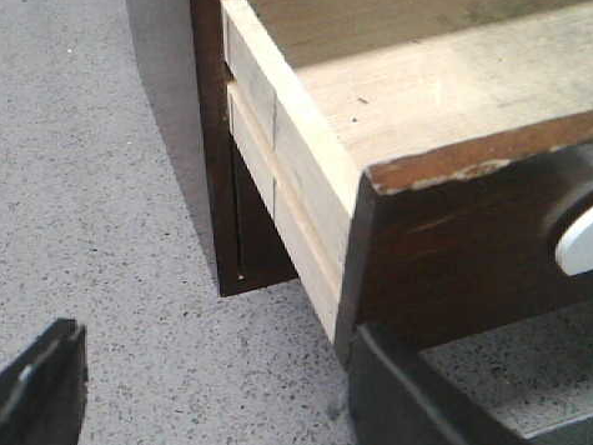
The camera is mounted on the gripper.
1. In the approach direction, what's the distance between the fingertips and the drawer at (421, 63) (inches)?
roughly 7.6 in
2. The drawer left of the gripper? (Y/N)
N
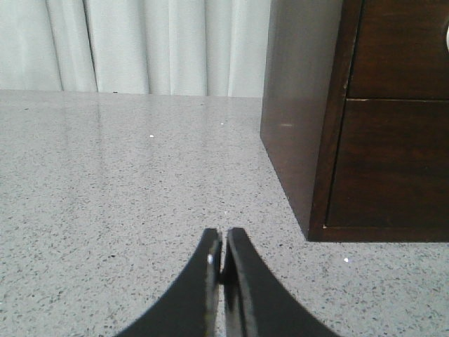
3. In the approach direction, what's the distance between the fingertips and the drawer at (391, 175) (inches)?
roughly 5.4 in
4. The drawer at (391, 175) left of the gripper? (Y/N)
N
